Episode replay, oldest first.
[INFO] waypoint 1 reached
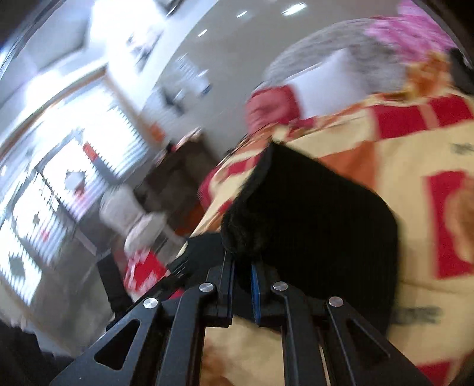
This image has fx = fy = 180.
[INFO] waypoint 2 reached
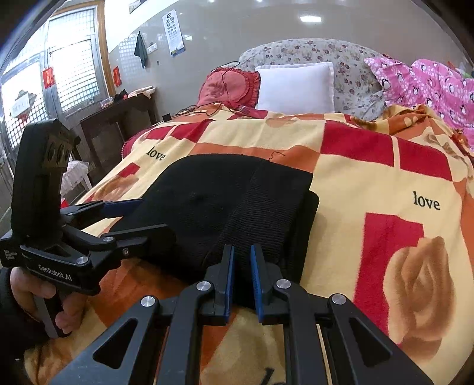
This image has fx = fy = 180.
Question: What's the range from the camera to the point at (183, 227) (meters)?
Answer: The depth of the point at (183, 227) is 0.15 meters.

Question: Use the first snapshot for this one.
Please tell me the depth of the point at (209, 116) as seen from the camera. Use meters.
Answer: Measured from the camera, the point at (209, 116) is 1.74 meters away.

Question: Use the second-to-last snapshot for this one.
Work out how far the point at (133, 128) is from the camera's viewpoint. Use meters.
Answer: In camera coordinates, the point at (133, 128) has a depth of 2.21 meters.

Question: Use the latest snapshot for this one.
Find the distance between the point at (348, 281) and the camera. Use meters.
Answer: The depth of the point at (348, 281) is 0.12 meters.

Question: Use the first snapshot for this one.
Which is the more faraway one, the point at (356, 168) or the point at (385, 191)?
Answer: Checking the point at (356, 168) against the point at (385, 191), the farther from the camera turns out to be the point at (356, 168).

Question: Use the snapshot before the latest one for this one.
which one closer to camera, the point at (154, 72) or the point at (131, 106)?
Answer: In the depth comparison of the point at (154, 72) and the point at (131, 106), the closer one is the point at (154, 72).

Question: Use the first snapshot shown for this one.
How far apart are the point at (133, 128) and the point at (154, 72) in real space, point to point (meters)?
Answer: The point at (133, 128) and the point at (154, 72) are 0.97 meters apart.

